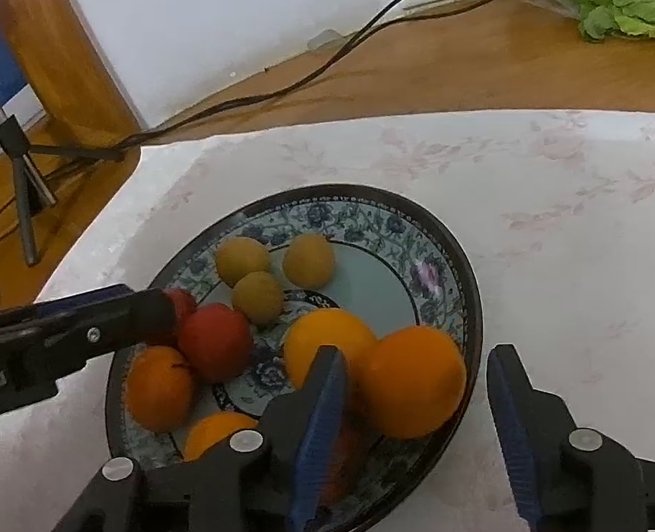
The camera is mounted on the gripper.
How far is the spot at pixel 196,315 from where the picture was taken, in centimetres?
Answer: 18 centimetres
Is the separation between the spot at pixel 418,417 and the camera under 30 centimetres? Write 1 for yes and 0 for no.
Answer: 1
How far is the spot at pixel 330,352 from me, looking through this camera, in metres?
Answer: 0.12 metres
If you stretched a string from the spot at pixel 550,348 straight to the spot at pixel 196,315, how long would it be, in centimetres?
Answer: 14 centimetres
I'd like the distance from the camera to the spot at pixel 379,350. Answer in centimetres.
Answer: 12 centimetres
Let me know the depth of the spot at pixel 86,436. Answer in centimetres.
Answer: 20 centimetres
